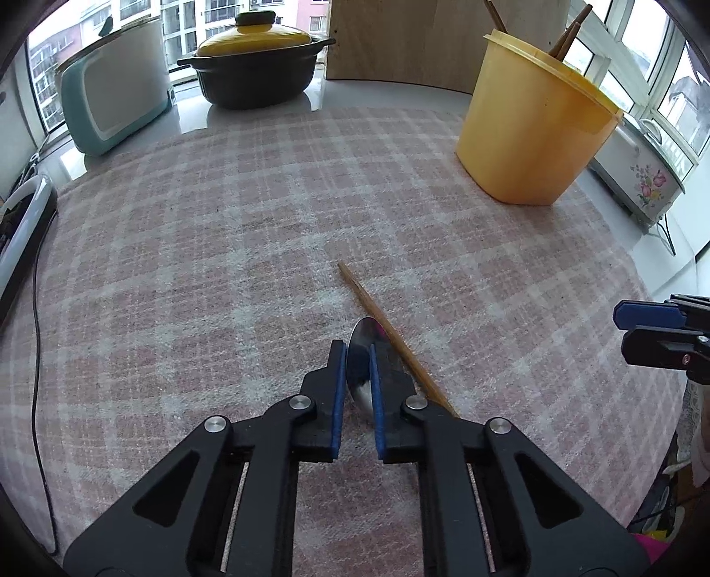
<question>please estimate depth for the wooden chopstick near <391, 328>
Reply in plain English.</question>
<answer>The wooden chopstick near <391, 328> sits about 14.1 centimetres away.</answer>
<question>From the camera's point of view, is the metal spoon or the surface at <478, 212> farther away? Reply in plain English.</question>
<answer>Farther: the surface at <478, 212></answer>
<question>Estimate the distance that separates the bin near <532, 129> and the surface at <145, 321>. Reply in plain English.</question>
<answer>I get 28.9 centimetres.</answer>
